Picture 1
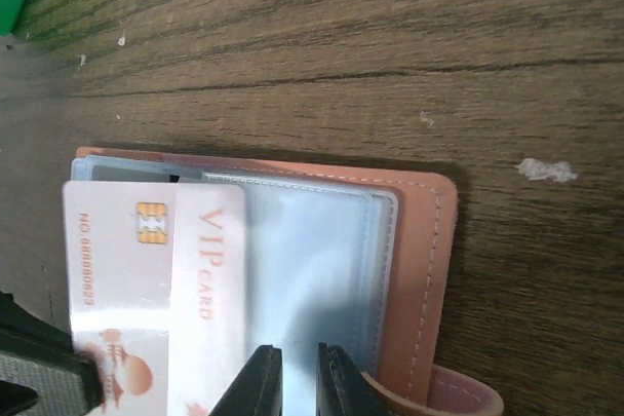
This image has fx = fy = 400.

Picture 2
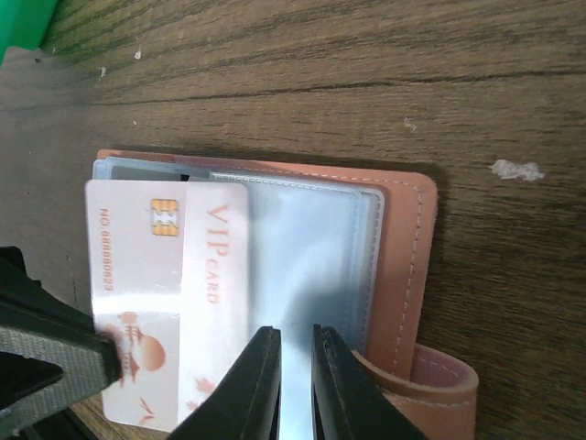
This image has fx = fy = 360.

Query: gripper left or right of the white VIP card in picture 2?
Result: Right
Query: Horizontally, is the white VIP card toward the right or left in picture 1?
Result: Left
